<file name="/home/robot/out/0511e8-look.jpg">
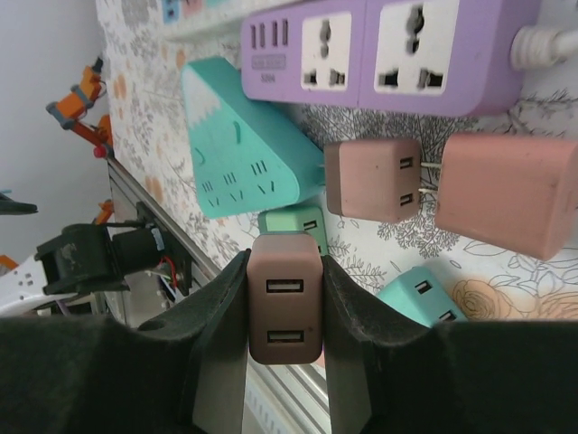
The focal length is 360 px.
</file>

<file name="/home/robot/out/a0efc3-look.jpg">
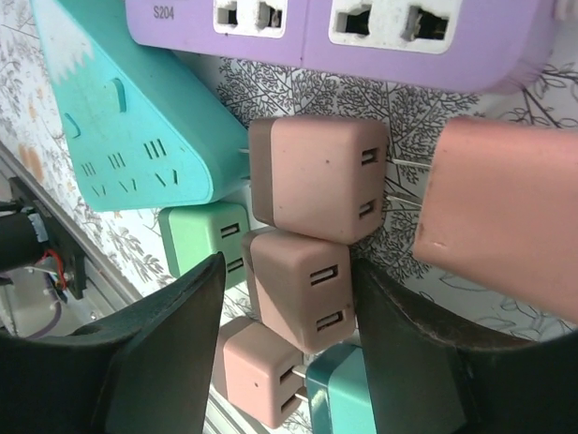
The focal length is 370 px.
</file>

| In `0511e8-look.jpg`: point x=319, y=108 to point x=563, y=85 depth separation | 10 cm |
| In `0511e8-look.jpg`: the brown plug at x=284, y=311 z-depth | 12 cm |
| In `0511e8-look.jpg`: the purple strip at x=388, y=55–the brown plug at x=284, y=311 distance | 11 cm |
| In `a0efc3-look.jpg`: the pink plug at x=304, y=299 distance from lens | 13 cm |
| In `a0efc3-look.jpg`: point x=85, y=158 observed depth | 22 cm |
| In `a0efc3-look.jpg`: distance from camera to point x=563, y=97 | 9 cm |
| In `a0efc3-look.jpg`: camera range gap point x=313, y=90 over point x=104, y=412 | 8 cm |
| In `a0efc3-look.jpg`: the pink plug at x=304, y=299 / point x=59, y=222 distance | 38 cm |
